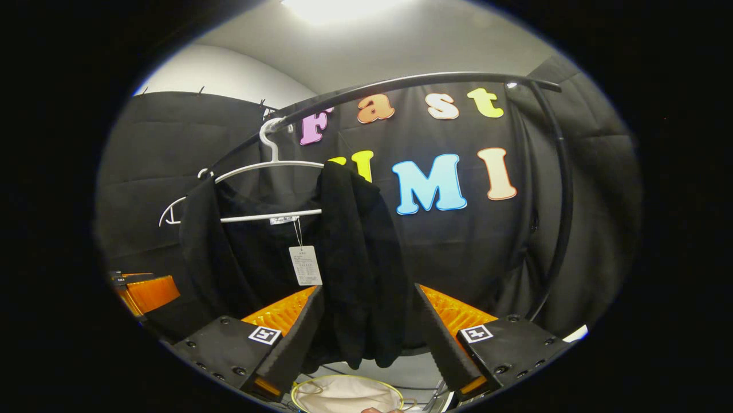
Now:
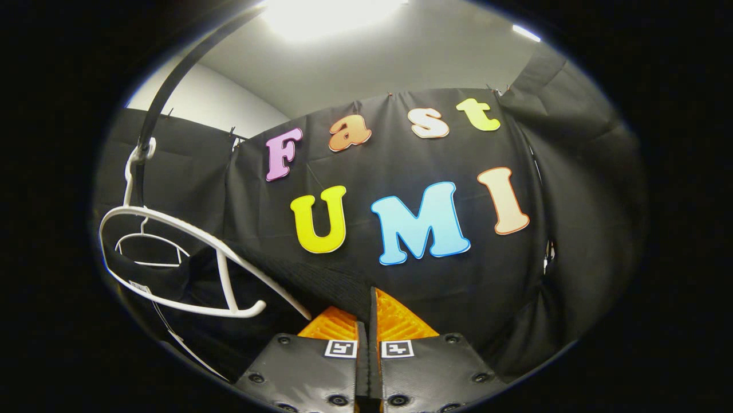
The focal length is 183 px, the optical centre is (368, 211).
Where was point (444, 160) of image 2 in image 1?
[452, 137]
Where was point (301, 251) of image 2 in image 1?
hidden
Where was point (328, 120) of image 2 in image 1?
[356, 97]
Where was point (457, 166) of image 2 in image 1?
[462, 143]
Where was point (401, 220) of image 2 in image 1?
[415, 180]
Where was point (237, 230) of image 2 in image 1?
[274, 187]
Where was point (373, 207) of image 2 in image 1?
[394, 169]
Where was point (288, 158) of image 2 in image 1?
[321, 127]
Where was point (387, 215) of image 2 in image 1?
[405, 175]
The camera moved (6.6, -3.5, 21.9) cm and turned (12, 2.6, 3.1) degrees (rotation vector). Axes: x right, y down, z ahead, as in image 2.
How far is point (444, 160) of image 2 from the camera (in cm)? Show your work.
In image 1: (452, 137)
Lens distortion: too large to triangulate
Depth by eye ≈ 70.6 cm
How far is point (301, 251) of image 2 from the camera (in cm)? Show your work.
In image 1: hidden, so can't triangulate
Depth by eye ≈ 77.2 cm
